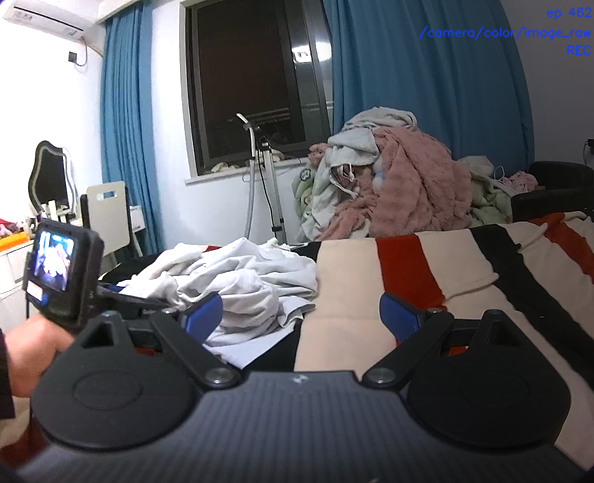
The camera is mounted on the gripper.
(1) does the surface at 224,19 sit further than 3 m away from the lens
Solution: No
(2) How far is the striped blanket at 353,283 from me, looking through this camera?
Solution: Around 0.42 m
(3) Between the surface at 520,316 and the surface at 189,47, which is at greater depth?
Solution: The surface at 189,47
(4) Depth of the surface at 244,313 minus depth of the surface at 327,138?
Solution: Around -1.44 m
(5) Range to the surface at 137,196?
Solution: Around 1.67 m
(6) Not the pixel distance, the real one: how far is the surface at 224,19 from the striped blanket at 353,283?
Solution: Around 2.11 m
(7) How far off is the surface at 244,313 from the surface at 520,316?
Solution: Around 0.36 m
